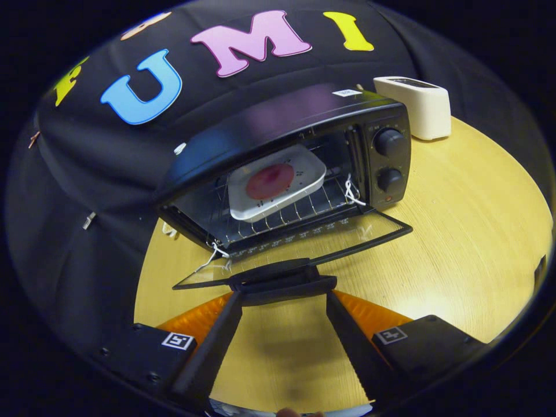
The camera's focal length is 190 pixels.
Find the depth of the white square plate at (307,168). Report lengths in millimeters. Around 264 mm
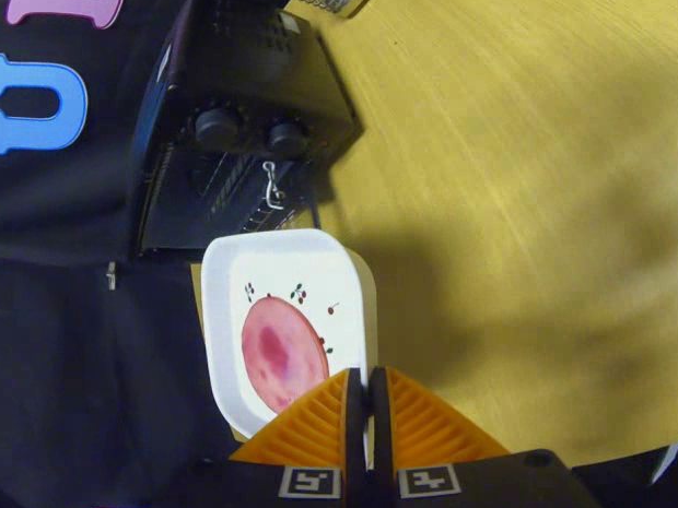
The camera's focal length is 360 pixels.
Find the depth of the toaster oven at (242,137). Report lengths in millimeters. Around 280 mm
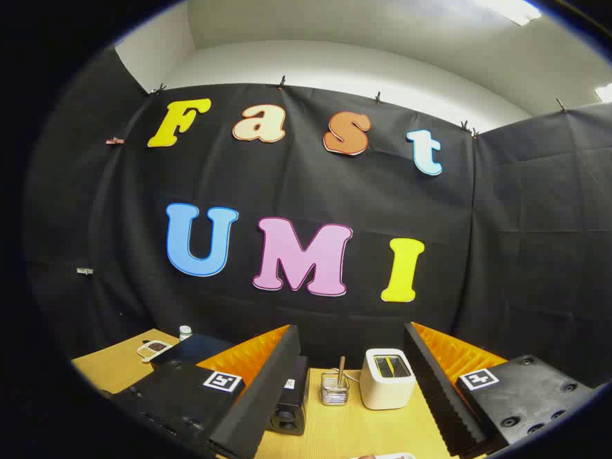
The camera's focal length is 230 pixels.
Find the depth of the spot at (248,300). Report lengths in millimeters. Around 848 mm
